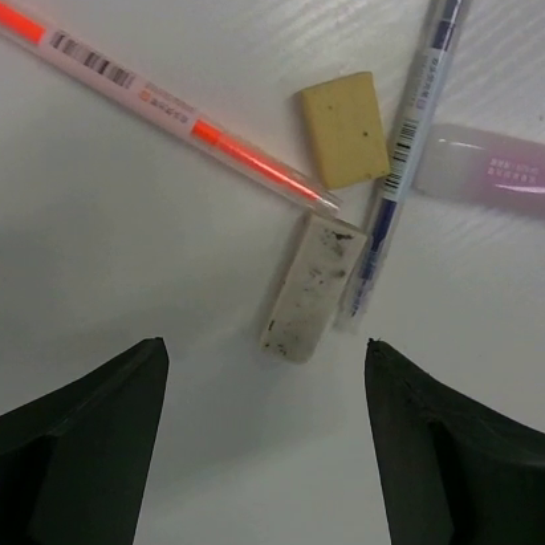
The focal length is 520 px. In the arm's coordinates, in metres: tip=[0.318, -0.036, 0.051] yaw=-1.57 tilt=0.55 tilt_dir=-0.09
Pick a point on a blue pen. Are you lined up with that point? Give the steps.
Blue pen: at (414, 116)
Going straight down, the gripper lands at: (259, 300)
Error right in the picture ≈ 0.052 m
Error up in the picture ≈ 0.063 m
Picture right, in the arm's axes = (cos(yaw), sin(yaw)) = (cos(-1.57), sin(-1.57)) = (0.001, -1.000)
Picture up, in the arm's axes = (-sin(yaw), cos(yaw)) = (1.000, 0.001)
Move = error right * picture right + error up * picture up = 0.052 * (0.001, -1.000) + 0.063 * (1.000, 0.001) = (0.063, -0.052) m
Target = tip + move = (0.318, -0.036) + (0.063, -0.052) = (0.381, -0.088) m
Length of the move = sqrt(0.063^2 + (-0.052)^2) = 0.082 m
Lined up (within 0.02 m)? 0.082 >= 0.02, so no
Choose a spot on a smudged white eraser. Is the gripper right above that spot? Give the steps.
Smudged white eraser: at (312, 288)
Going straight down, the gripper lands at: (259, 300)
Error right in the picture ≈ 0.019 m
Error up in the picture ≈ 0.005 m
Picture right, in the arm's axes = (cos(yaw), sin(yaw)) = (cos(-1.57), sin(-1.57)) = (0.001, -1.000)
Picture up, in the arm's axes = (-sin(yaw), cos(yaw)) = (1.000, 0.001)
Move = error right * picture right + error up * picture up = 0.019 * (0.001, -1.000) + 0.005 * (1.000, 0.001) = (0.005, -0.019) m
Target = tip + move = (0.318, -0.036) + (0.005, -0.019) = (0.323, -0.055) m
Length of the move = sqrt(0.005^2 + (-0.019)^2) = 0.01965 m
Lined up (within 0.02 m)? 0.01965 < 0.02, so yes
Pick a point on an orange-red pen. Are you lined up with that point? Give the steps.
Orange-red pen: at (122, 82)
Going straight down, the gripper lands at: (259, 300)
Error right in the picture ≈ -0.039 m
Error up in the picture ≈ 0.074 m
Picture right, in the arm's axes = (cos(yaw), sin(yaw)) = (cos(-1.57), sin(-1.57)) = (0.001, -1.000)
Picture up, in the arm's axes = (-sin(yaw), cos(yaw)) = (1.000, 0.001)
Move = error right * picture right + error up * picture up = -0.039 * (0.001, -1.000) + 0.074 * (1.000, 0.001) = (0.074, 0.039) m
Target = tip + move = (0.318, -0.036) + (0.074, 0.039) = (0.392, 0.003) m
Length of the move = sqrt(0.074^2 + 0.039^2) = 0.084 m
Lined up (within 0.02 m)? 0.084 >= 0.02, so no
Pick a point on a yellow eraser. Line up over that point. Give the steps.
Yellow eraser: at (341, 130)
Going straight down, the gripper lands at: (259, 300)
Error right in the picture ≈ 0.028 m
Error up in the picture ≈ 0.059 m
Picture right, in the arm's axes = (cos(yaw), sin(yaw)) = (cos(-1.57), sin(-1.57)) = (0.001, -1.000)
Picture up, in the arm's axes = (-sin(yaw), cos(yaw)) = (1.000, 0.001)
Move = error right * picture right + error up * picture up = 0.028 * (0.001, -1.000) + 0.059 * (1.000, 0.001) = (0.059, -0.028) m
Target = tip + move = (0.318, -0.036) + (0.059, -0.028) = (0.377, -0.064) m
Length of the move = sqrt(0.059^2 + (-0.028)^2) = 0.065 m
Already lined up (within 0.02 m)? 0.065 >= 0.02, so no
